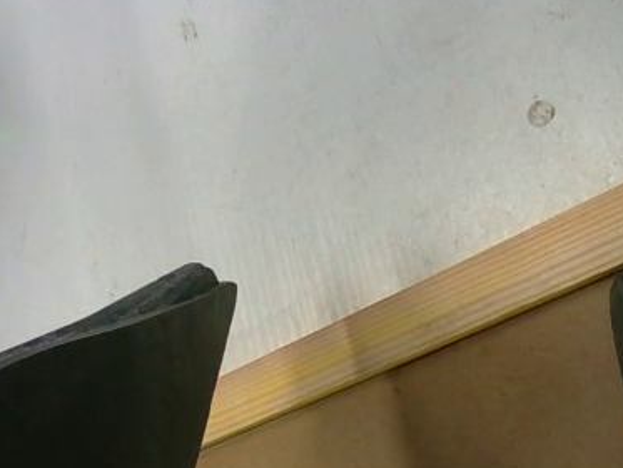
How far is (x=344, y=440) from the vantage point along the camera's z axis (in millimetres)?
195

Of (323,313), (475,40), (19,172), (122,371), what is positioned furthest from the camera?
(19,172)

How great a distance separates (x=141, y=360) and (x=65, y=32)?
0.208 metres

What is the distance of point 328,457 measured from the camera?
198mm

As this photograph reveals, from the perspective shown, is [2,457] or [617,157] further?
[617,157]

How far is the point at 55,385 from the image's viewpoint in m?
0.092

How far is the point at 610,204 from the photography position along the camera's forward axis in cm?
14.8

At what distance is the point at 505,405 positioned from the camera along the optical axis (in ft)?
0.553

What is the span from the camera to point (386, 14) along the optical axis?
0.198m

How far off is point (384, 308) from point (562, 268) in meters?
0.049

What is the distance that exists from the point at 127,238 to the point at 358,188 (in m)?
0.094

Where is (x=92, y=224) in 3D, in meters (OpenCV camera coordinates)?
(-0.075, -0.004, 0.270)

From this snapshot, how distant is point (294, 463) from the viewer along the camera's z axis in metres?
0.204

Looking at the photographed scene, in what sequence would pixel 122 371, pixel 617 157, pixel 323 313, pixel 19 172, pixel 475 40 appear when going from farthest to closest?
pixel 19 172 → pixel 323 313 → pixel 475 40 → pixel 617 157 → pixel 122 371

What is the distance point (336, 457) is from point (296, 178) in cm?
7.8

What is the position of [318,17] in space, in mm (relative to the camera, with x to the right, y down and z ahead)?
(2, -64, 213)

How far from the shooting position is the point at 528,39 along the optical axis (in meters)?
0.172

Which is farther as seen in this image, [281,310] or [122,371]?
[281,310]

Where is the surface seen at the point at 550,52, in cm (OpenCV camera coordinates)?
(5.8, -4.4, 16.8)

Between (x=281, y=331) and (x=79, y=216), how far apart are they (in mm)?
100

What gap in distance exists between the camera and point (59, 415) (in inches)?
3.59

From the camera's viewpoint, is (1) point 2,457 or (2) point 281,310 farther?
(2) point 281,310

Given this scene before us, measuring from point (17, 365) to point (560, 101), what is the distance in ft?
0.415
